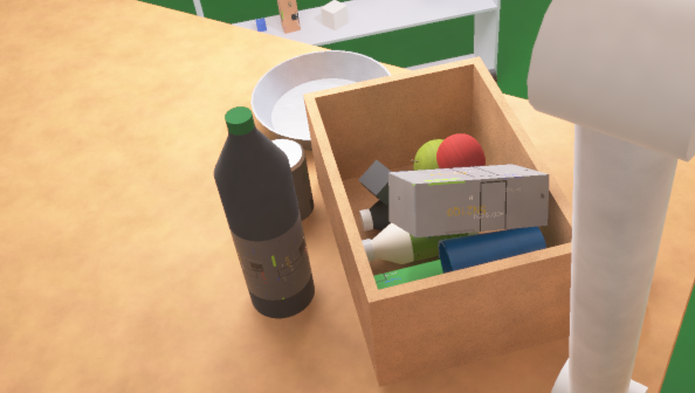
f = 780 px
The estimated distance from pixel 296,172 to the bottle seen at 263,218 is 19.8 cm.
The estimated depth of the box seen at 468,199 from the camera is 87.4 cm.
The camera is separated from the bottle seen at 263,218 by 89.6 cm.
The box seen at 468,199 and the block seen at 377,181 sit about 21.4 cm from each other.
